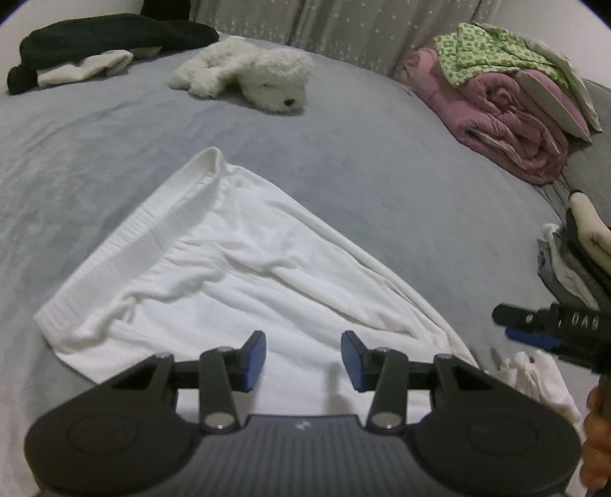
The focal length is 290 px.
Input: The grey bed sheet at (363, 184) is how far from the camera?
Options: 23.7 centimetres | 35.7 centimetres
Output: 35.7 centimetres
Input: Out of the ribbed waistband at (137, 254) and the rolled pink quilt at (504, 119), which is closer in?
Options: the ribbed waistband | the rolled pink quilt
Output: the ribbed waistband
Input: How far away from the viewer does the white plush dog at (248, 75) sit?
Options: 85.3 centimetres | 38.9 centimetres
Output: 38.9 centimetres
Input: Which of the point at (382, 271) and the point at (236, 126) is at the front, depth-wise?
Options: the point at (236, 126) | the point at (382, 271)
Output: the point at (382, 271)
